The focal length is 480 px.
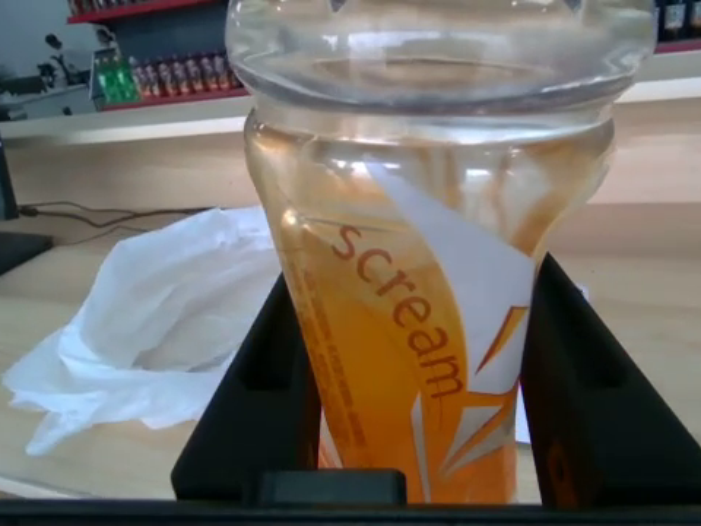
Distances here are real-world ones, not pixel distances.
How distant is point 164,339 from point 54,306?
22.3 centimetres

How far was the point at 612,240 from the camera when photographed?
0.495 m

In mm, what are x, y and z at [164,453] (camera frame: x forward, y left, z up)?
(351, 135, -139)

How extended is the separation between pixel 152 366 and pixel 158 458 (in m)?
0.086

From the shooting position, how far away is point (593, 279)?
1.472ft

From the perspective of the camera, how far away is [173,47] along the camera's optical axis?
89.91 inches

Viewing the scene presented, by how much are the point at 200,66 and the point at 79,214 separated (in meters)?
1.471

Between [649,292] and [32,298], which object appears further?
[32,298]

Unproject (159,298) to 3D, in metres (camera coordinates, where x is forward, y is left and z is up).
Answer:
(0.462, 0.181, -0.035)

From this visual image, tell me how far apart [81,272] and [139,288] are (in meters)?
0.252

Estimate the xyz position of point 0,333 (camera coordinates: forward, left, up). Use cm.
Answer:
(54.3, 38.5, -7.8)

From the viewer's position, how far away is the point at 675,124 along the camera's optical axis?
1.640 ft

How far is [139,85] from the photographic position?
7.008 feet

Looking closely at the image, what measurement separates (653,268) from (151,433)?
471mm

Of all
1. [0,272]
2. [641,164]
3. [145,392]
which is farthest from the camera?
[0,272]

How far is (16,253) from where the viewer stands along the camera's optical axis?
728 millimetres

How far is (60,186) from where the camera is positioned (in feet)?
2.919

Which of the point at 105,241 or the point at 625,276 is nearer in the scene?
the point at 625,276

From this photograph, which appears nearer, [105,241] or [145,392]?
[145,392]

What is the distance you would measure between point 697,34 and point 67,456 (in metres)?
2.019

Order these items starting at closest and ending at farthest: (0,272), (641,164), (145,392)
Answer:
(145,392) → (641,164) → (0,272)

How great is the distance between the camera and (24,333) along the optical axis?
0.533 meters

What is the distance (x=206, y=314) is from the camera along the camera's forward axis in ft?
1.531
